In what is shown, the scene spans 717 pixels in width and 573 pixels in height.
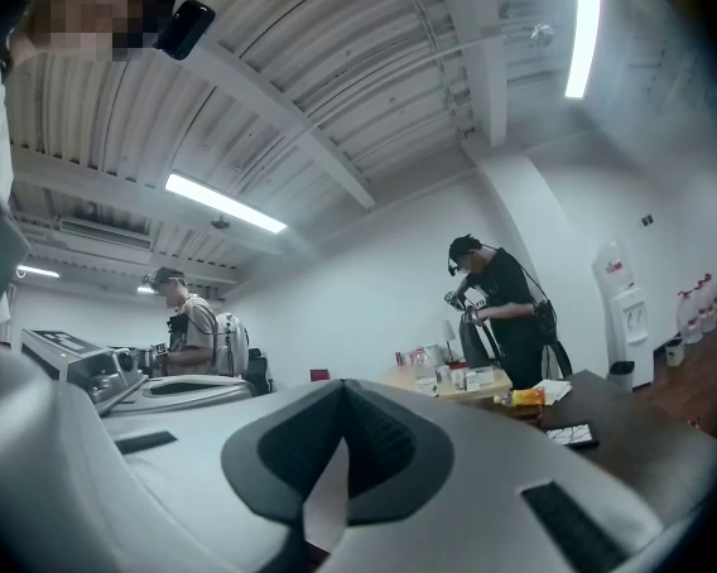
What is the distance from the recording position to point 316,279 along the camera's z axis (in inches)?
104.64

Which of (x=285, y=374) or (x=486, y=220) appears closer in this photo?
(x=486, y=220)

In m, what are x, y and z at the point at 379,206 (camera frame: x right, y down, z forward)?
(0.264, -0.980, 2.209)

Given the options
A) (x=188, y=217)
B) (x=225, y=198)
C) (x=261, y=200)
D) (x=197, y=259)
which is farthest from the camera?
(x=197, y=259)

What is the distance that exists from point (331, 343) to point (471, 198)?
7.941ft

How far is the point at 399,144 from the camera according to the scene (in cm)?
173.4

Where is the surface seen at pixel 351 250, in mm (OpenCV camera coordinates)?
(-88, -470, 2440)

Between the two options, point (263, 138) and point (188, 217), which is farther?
point (188, 217)

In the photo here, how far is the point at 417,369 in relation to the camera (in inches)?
28.59

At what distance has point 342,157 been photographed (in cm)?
164.6

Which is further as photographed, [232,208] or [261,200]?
[261,200]

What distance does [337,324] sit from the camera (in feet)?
7.96

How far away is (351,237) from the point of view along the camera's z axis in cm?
245.8

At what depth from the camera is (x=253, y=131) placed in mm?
1232

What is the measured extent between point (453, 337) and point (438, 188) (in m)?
1.63

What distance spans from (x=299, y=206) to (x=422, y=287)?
1.87m

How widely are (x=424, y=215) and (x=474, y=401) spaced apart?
1881 mm

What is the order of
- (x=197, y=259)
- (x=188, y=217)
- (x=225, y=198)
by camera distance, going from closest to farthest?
1. (x=225, y=198)
2. (x=188, y=217)
3. (x=197, y=259)

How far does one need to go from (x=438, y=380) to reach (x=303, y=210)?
2495mm

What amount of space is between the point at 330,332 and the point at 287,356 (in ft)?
3.15

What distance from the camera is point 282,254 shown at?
2921mm

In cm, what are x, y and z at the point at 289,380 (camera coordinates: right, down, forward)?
(-107.3, 151.0, 273.5)

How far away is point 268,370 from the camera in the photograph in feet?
9.80
